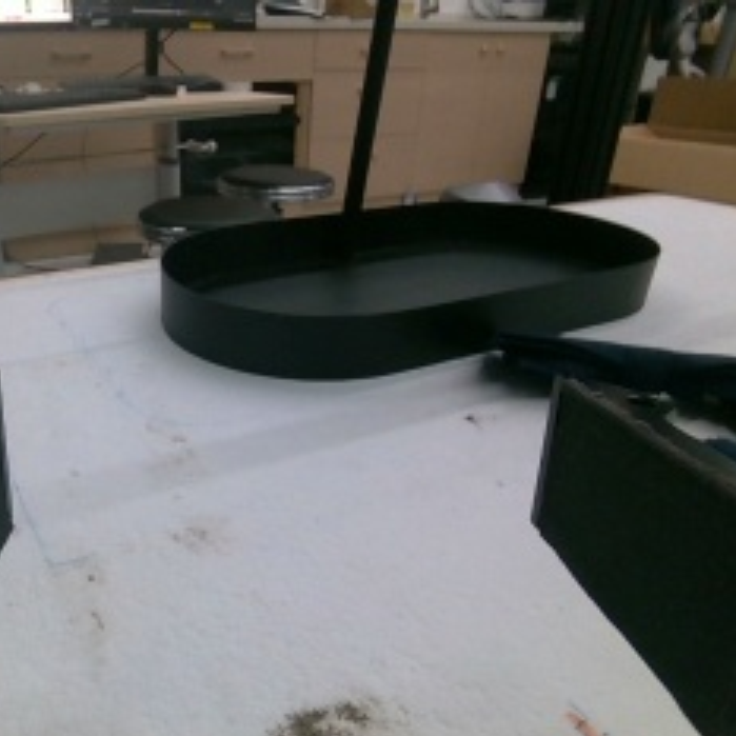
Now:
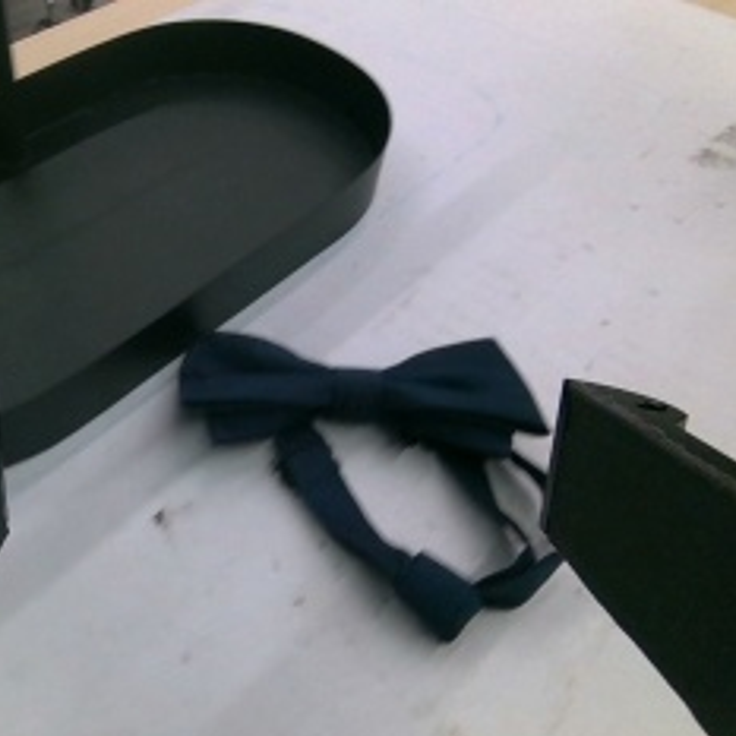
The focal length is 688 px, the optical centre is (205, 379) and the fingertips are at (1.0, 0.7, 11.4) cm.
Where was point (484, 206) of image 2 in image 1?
out of view
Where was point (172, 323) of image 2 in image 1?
[466, 326]
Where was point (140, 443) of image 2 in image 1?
[452, 384]
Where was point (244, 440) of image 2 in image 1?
[544, 394]
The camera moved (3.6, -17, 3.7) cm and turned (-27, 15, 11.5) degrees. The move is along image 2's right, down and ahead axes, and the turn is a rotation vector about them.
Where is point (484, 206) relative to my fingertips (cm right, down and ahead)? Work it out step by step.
Match in image 1: out of view, so can't triangulate
Depth by eye ≈ 31.7 cm
Right of the camera = (x - centre x) * depth / focal length = (484 - 205) * 31.7 / 688 = 12.9 cm
Down from the camera = (y - centre y) * depth / focal length = (206 - 379) * 31.7 / 688 = -8.0 cm
Offset = (right, down, depth) - fingertips = (12.9, -8.0, 31.7) - (1.0, 0.7, 11.4) = (11.9, -8.7, 20.3) cm
Between the fingers? no
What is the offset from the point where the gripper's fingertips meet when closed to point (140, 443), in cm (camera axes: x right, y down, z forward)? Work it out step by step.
Match in image 1: (452, 384)
Lens distortion: small
With the camera's turn undone = (452, 384) rotated by (27, -15, -11.5) degrees = (240, 8)
Disparity in y = 8 - 443 = -435 px
Pixels from centre = 8 - 379 = -371 px
Depth = (focal length * move down - pixels from centre * move ahead) / disparity = (688 * (-17) - (-371) * 3.7) / (-435) = (-11696 - (-1372.7)) / (-435) = -10323.3 / (-435) = 23.7 cm
Right of the camera = (x - centre x) * depth / focal length = (140 - 205) * 23.7 / 688 = -2.2 cm
Down from the camera = (y - centre y) * depth / focal length = (443 - 379) * 23.7 / 688 = 2.2 cm
Offset = (right, down, depth) - fingertips = (-2.2, 2.2, 23.7) - (1.0, 0.7, 11.4) = (-3.2, 1.5, 12.3) cm
Between the fingers? no
